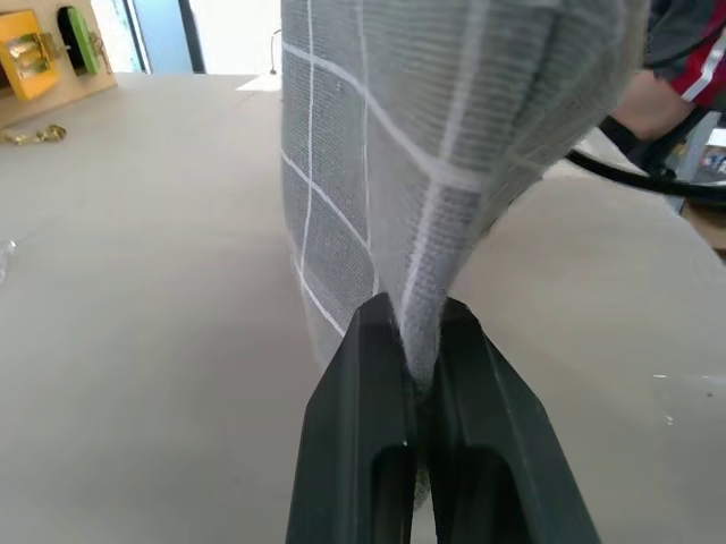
Work out how far the surface at (61, 152) is from the camera's viewpoint. (Unit: centimeters)
Answer: approx. 39.7 cm
Work out how far the surface at (651, 414) is from the camera's viewpoint. (Unit: centimeters)
Answer: approx. 14.9 cm
Work out how far the surface at (155, 247) is from the camera's viewpoint. (Unit: centimeters)
Answer: approx. 25.3 cm
Work out how far the surface at (312, 219) is from the camera's viewpoint. (Unit: centimeters)
Answer: approx. 14.0 cm
Work out how far the surface at (407, 341) is from the camera's viewpoint. (Unit: centimeters)
Answer: approx. 6.8 cm
Work out how far the surface at (583, 107) is from the camera's viewpoint. (Unit: centimeters)
Answer: approx. 6.6 cm
Find the real distance, not the image one, between the surface at (51, 264) and the surface at (407, 341). (Unit: centimeters)
Answer: approx. 25.1 cm
